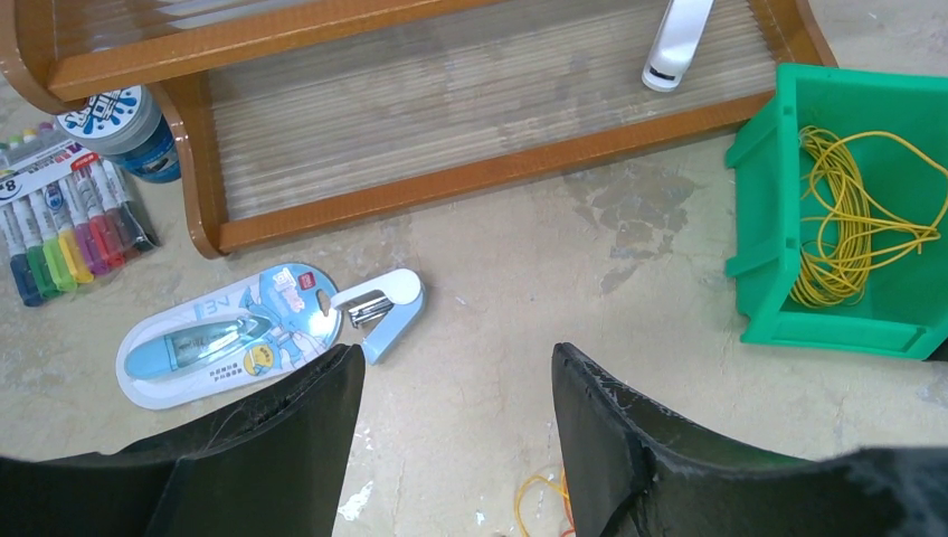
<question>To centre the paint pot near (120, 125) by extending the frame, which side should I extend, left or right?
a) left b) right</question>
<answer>a</answer>
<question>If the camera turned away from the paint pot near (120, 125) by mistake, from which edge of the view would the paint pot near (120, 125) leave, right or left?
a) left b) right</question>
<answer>a</answer>
